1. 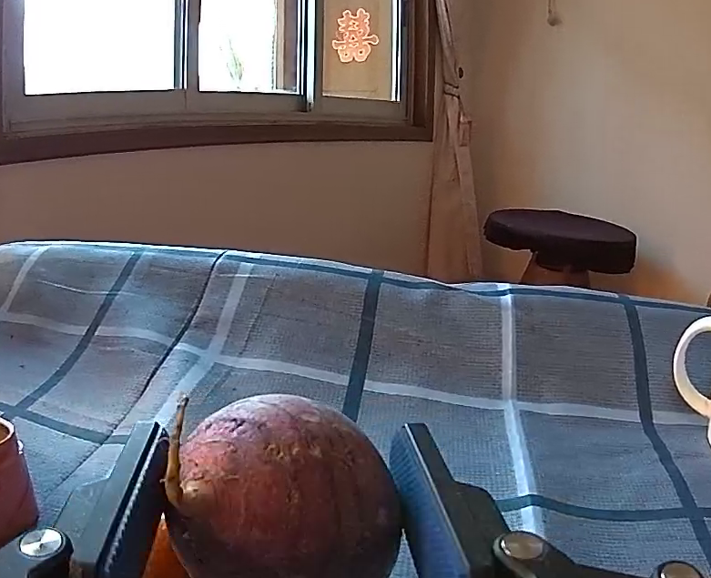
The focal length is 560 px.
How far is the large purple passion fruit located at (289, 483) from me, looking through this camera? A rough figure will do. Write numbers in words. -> four inches
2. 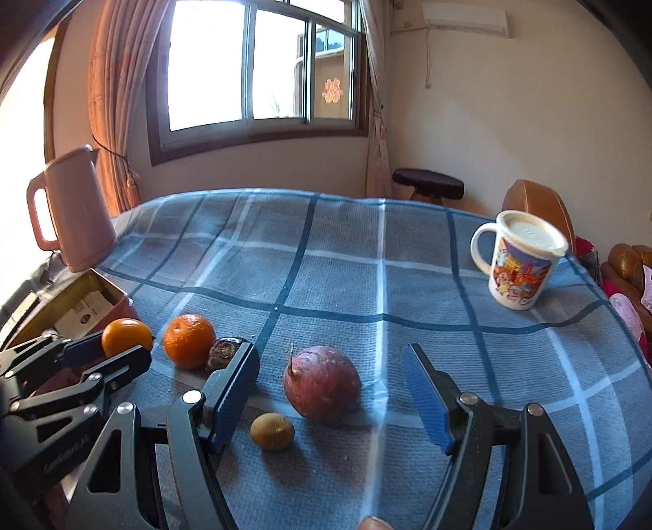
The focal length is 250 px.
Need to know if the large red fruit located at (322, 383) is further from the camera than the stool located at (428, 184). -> no
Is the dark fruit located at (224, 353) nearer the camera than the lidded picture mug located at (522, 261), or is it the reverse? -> the dark fruit
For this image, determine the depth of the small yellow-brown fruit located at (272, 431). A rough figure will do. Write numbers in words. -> five inches
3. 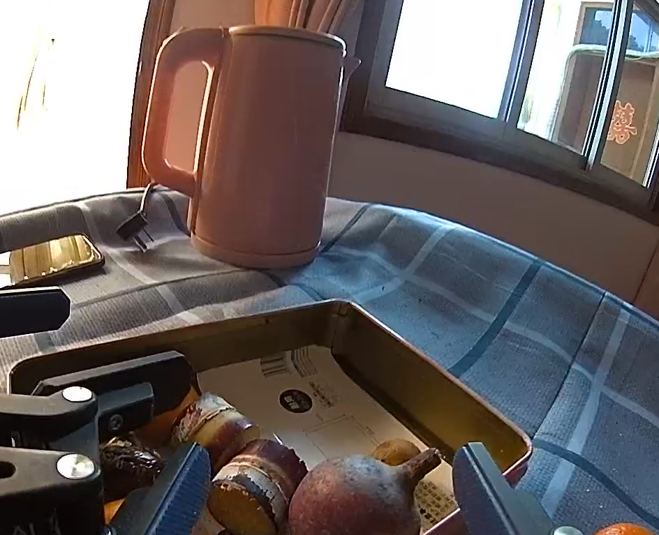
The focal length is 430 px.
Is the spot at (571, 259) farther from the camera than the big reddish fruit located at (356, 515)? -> yes
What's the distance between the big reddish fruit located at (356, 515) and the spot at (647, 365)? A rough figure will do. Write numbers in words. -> thirteen inches
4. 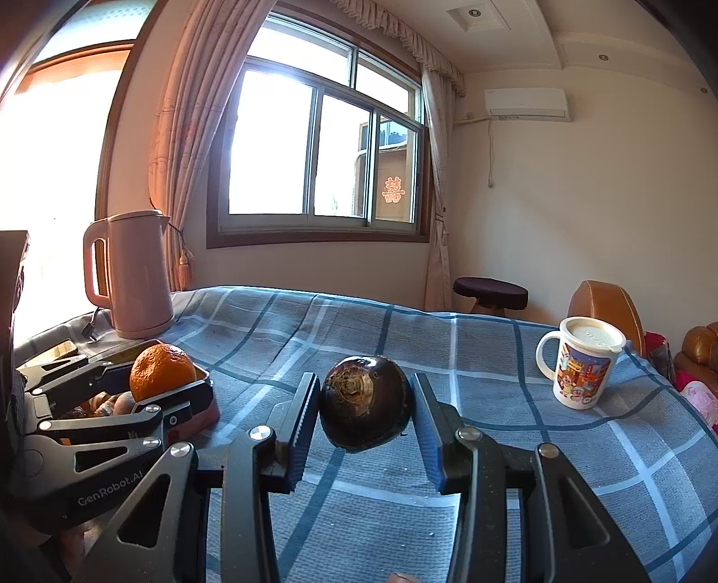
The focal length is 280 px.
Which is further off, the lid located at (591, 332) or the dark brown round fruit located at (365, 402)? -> the lid
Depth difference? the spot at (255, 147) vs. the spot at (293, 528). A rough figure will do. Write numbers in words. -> forty-one inches
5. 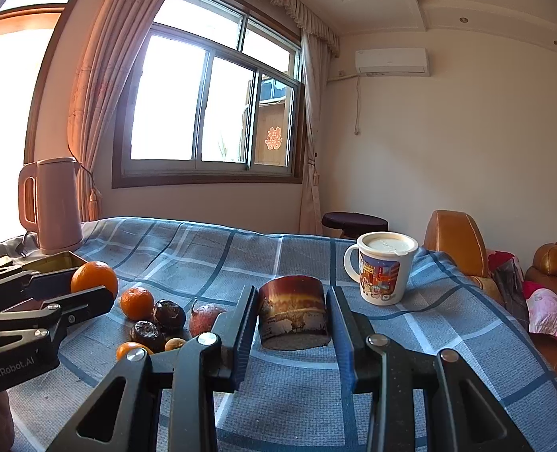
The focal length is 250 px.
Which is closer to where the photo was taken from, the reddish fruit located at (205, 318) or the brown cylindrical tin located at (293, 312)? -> the brown cylindrical tin
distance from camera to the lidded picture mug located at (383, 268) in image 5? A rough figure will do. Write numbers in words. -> thirteen inches
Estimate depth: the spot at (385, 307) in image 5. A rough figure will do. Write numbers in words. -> thirteen inches
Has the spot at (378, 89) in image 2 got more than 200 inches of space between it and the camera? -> no
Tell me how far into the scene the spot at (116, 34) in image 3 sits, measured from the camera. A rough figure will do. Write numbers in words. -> thirty-five inches
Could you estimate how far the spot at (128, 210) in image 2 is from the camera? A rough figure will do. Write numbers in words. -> thirty-one inches
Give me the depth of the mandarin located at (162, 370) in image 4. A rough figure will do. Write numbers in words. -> five inches
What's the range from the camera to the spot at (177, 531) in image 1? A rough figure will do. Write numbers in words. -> four inches
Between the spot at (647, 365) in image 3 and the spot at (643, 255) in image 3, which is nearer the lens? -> the spot at (647, 365) in image 3
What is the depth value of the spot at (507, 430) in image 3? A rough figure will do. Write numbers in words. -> seven inches
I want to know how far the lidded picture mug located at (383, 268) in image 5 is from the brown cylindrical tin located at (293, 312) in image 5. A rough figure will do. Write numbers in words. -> ten inches
